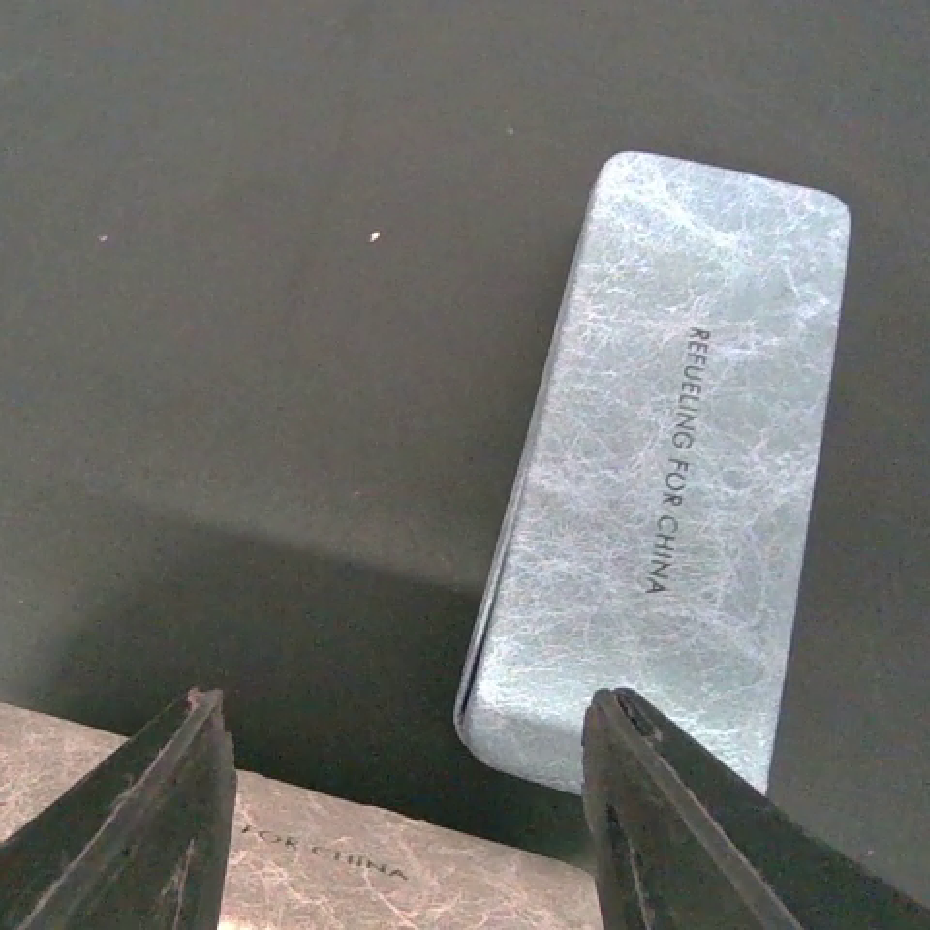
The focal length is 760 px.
how far away is the cracked leather-like skin seen at 651,553 from the camera in this shot
Approx. 172 mm.
Operator question: is the cracked leather-like skin seen at 651,553 on the right of the gripper? (Y/N)
Y.
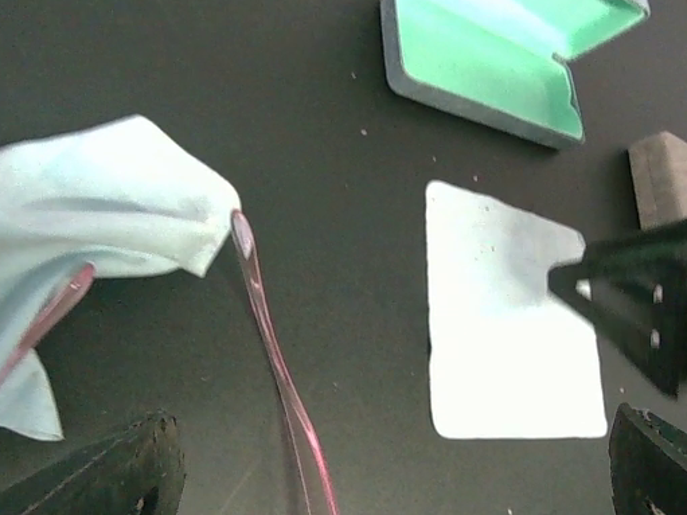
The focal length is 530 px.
how far away is the light blue cloth seen at 112,196 from the camera in this shot
Approx. 180 mm.
Operator question: is the light blue cloth seen at 112,196 on the right of the gripper? (Y/N)
N.
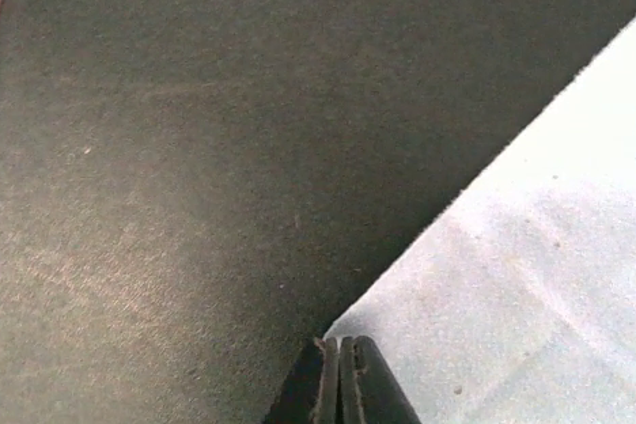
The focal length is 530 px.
how far away is the light blue cloth seen at 567,329 from the camera in this shot
Approx. 94 mm.
Operator question: is the light blue cloth seen at 567,329 on the right of the gripper? (Y/N)
Y.
